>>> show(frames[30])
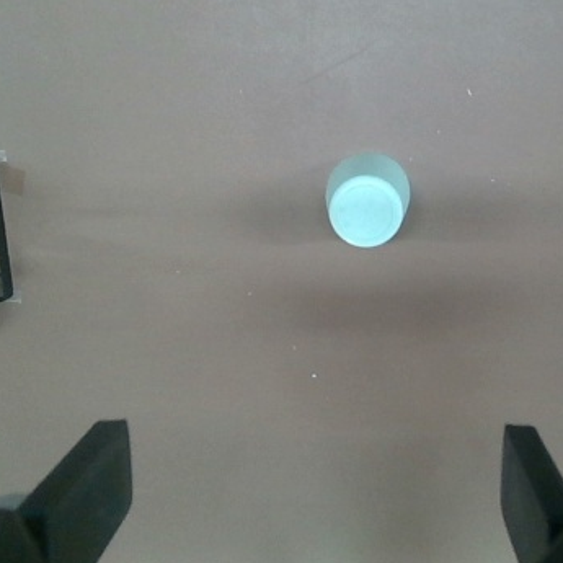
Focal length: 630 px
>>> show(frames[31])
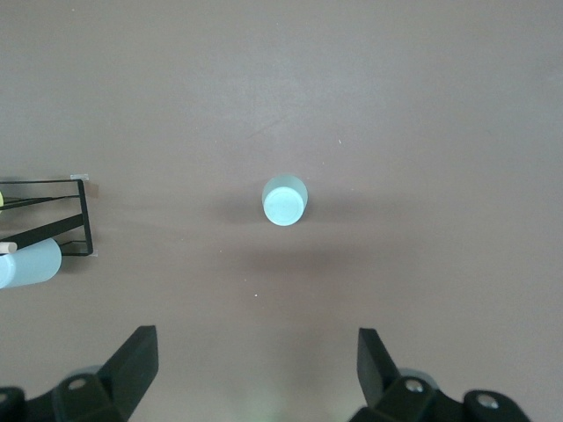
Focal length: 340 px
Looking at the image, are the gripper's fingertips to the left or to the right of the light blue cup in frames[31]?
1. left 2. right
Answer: 2
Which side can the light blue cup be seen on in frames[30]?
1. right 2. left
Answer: 1
